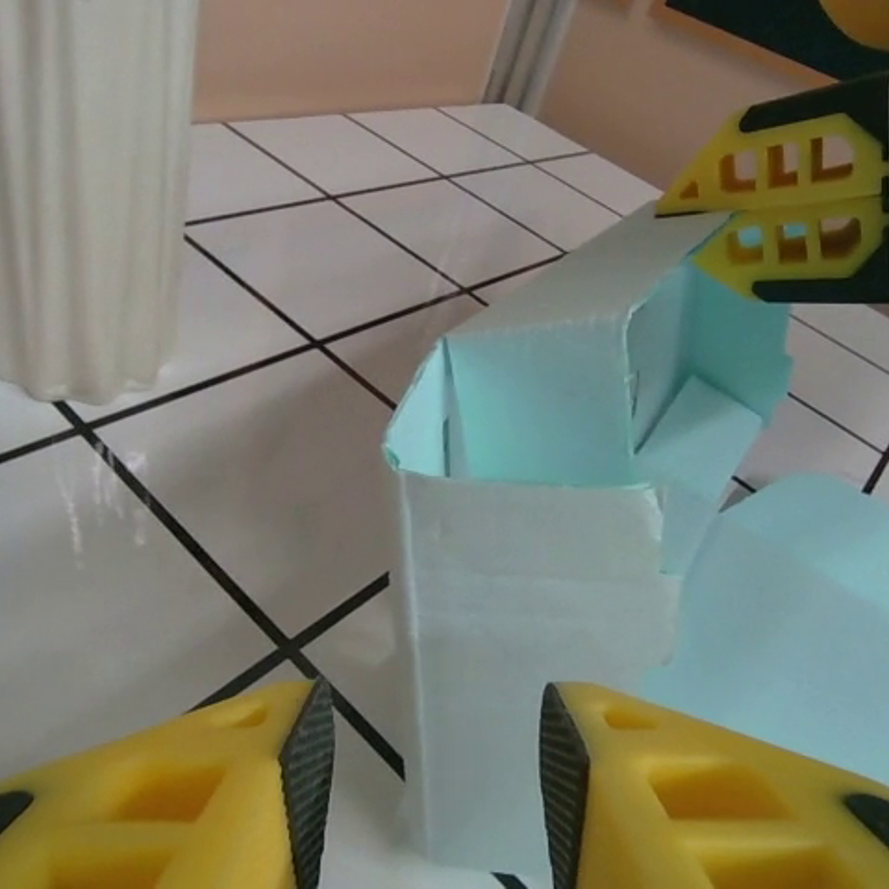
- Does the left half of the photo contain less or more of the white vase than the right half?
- more
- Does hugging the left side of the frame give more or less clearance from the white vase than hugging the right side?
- less
